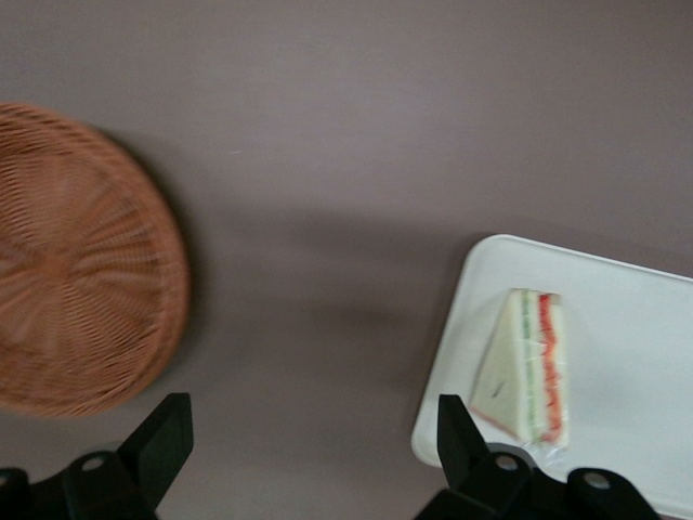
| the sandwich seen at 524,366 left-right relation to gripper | Right |
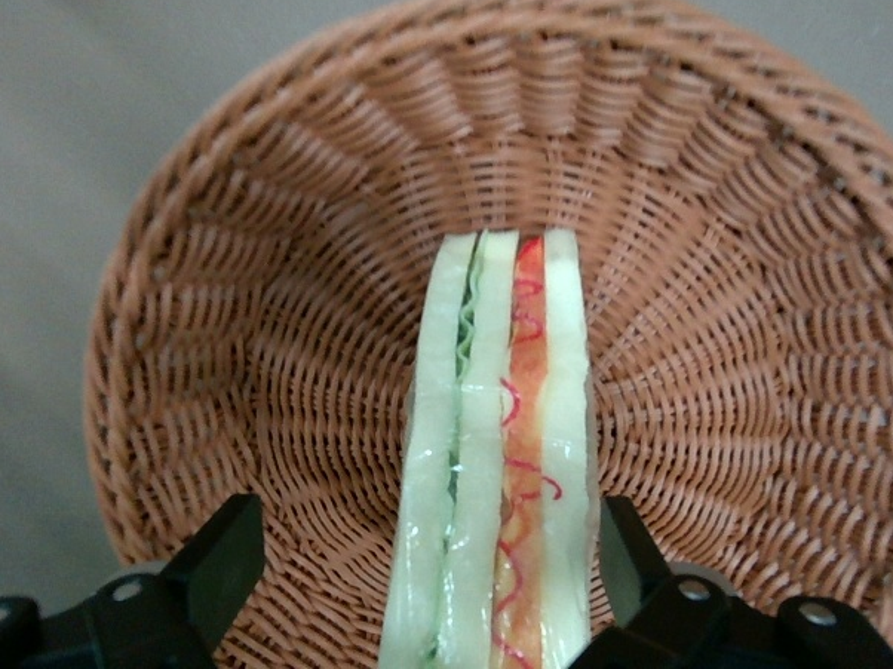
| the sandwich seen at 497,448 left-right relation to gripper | Right |
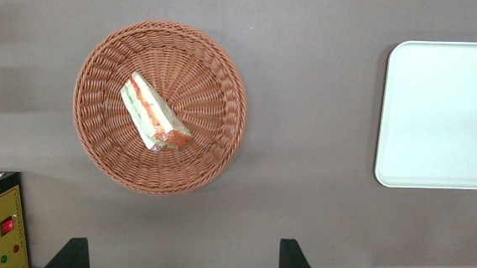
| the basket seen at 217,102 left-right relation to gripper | Right |
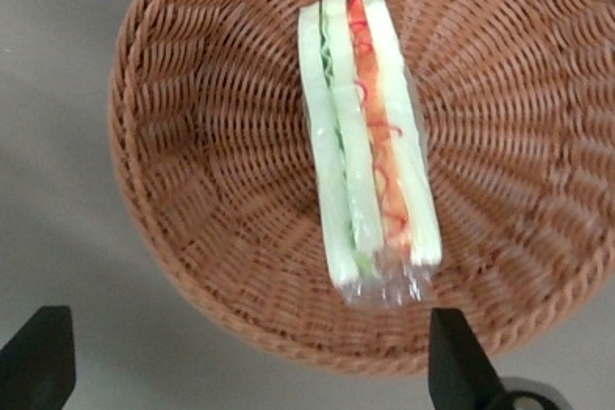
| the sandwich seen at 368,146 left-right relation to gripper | Right |
